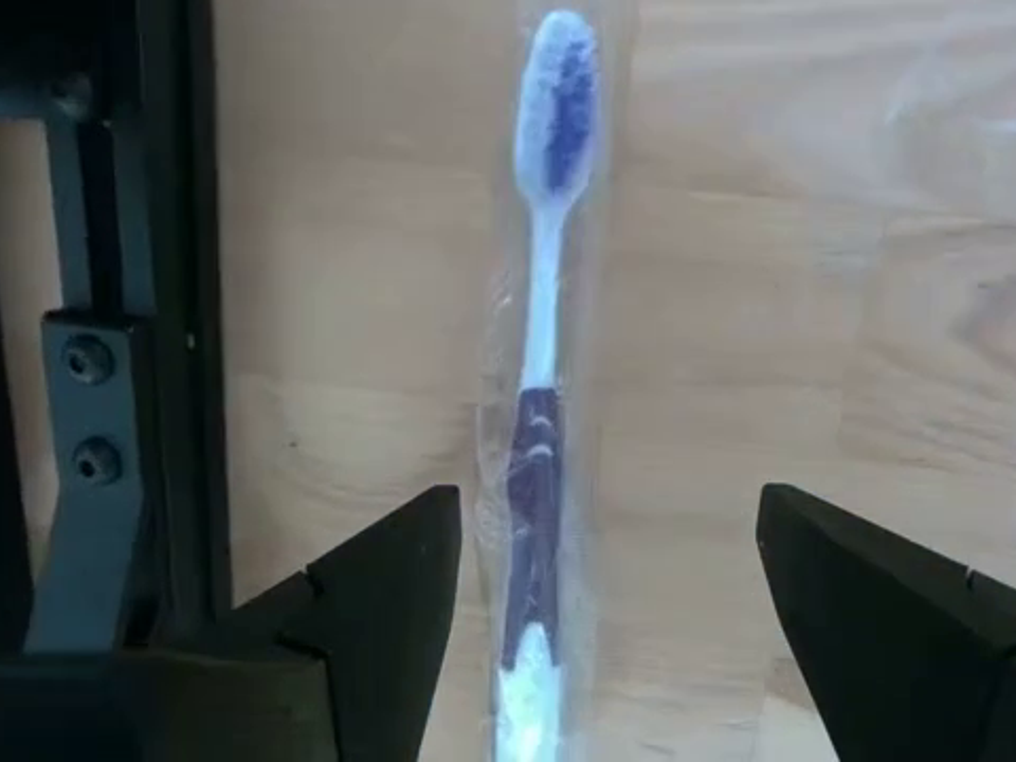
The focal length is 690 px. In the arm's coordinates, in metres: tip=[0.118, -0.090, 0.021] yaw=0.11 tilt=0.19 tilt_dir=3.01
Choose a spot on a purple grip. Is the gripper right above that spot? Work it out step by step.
Purple grip: at (534, 403)
Where the gripper would land: (625, 428)
Gap right in the image ≈ -0.019 m
Gap up in the image ≈ 0.005 m
Image right, in the arm's axes = (cos(yaw), sin(yaw)) = (cos(0.11), sin(0.11)) = (0.994, 0.110)
Image up, in the arm's axes = (-sin(yaw), cos(yaw)) = (-0.110, 0.994)
Move = gap right · image right + gap up · image up = -0.019 · (0.994, 0.110) + 0.005 · (-0.110, 0.994) = (-0.019, 0.003) m
Target = tip + move = (0.118, -0.090) + (-0.019, 0.003) = (0.099, -0.087) m
Distance to move = √((-0.019)² + 0.003²) = 0.019 m
Lined up (within 0.02 m)? 0.019 < 0.02, so yes
